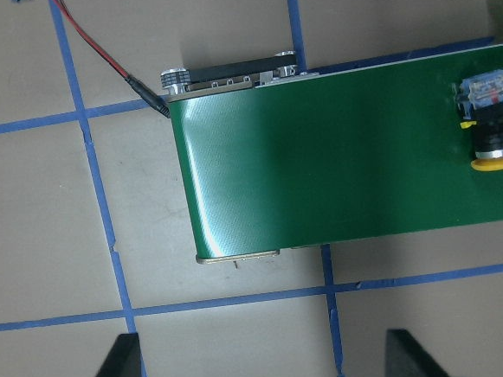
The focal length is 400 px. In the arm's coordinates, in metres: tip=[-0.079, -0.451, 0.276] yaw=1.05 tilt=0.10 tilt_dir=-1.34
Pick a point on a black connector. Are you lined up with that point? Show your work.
Black connector: at (148, 95)
Going straight down, the gripper lands at: (260, 216)
Offset right in the picture ≈ -0.116 m
Offset up in the picture ≈ 0.114 m
Picture right, in the arm's axes = (cos(yaw), sin(yaw)) = (cos(1.05), sin(1.05)) = (0.498, 0.867)
Picture up, in the arm's axes = (-sin(yaw), cos(yaw)) = (-0.867, 0.498)
Move = offset right * picture right + offset up * picture up = -0.116 * (0.498, 0.867) + 0.114 * (-0.867, 0.498) = (-0.157, -0.044) m
Target = tip + move = (-0.079, -0.451) + (-0.157, -0.044) = (-0.236, -0.495) m
Distance to move = sqrt((-0.157)^2 + (-0.044)^2) = 0.163 m
Lined up (within 0.02 m)? 0.163 >= 0.02, so no
